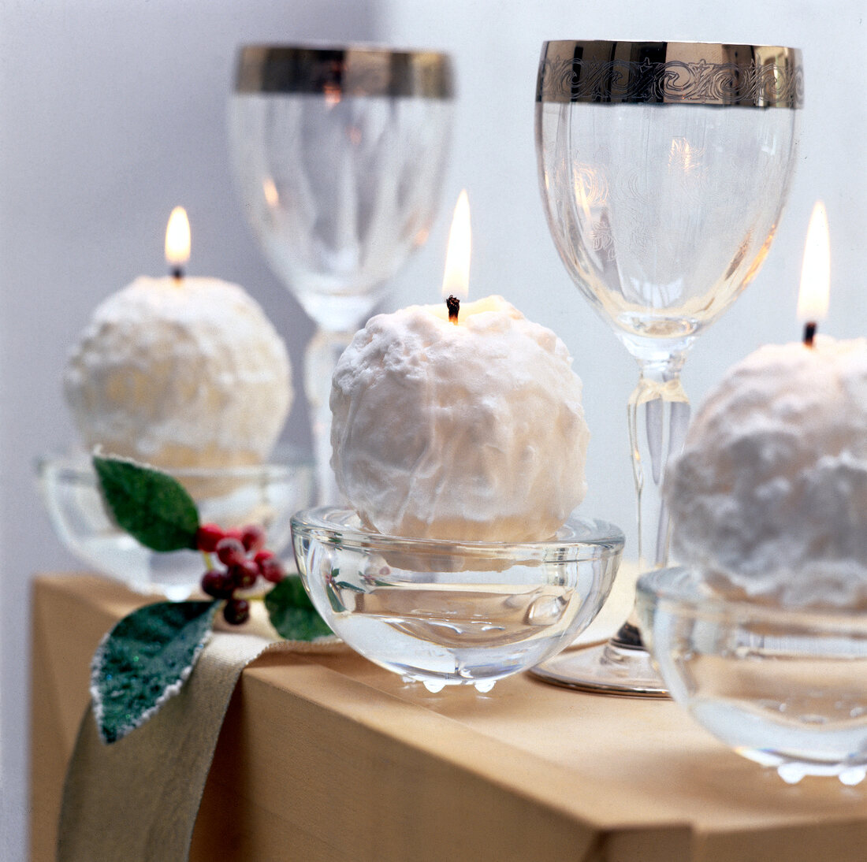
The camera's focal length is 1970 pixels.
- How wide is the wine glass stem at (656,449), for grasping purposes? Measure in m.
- About 0.015 m across.
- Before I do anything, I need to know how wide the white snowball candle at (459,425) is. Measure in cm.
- Approximately 7.1 cm.
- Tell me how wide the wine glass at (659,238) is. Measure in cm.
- Probably around 6.6 cm.
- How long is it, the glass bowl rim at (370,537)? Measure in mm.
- Approximately 95 mm.
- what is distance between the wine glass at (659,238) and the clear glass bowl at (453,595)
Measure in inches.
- About 5.0 in, straight-line.
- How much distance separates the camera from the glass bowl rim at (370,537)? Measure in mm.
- Roughly 550 mm.
